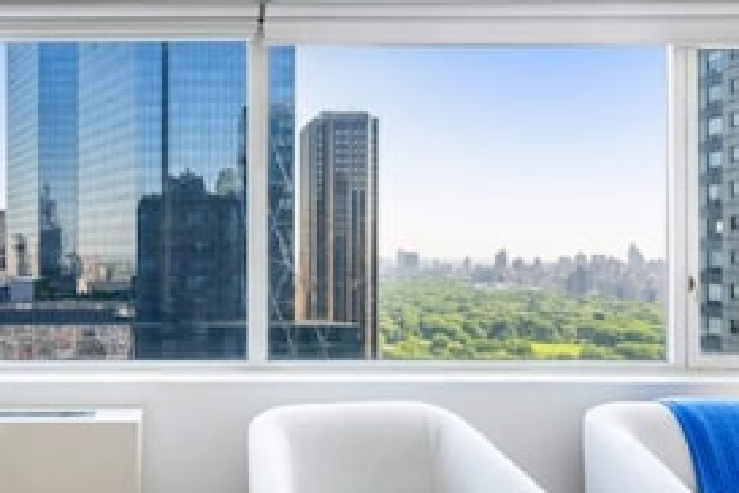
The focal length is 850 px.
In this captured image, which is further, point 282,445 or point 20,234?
point 20,234

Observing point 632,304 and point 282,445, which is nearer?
point 282,445

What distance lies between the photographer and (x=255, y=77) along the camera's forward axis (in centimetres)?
365

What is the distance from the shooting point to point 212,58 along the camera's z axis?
3656mm

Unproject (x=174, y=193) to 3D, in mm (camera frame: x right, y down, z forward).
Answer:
(-868, -232, 3633)

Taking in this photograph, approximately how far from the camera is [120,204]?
11.8 ft

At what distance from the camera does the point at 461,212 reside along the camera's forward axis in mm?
3837

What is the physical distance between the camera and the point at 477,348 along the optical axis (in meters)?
3.86

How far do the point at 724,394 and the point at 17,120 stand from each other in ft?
10.4

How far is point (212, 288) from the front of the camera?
3.65 m

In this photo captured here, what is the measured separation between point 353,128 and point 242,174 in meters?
0.53

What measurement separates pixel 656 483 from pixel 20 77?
2.94 metres

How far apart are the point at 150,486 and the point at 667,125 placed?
2722mm

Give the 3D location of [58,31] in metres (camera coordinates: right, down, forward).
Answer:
(-1.30, -0.89, 3.37)

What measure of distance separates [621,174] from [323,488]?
1992mm

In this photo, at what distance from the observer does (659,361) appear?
3.95m

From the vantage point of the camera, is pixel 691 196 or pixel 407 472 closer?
pixel 407 472

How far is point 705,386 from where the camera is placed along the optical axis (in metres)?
3.64

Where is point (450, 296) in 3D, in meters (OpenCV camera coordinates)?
(0.33, 0.22, 3.83)

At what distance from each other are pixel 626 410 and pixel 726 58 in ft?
5.63

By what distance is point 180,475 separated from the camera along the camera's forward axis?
337 cm
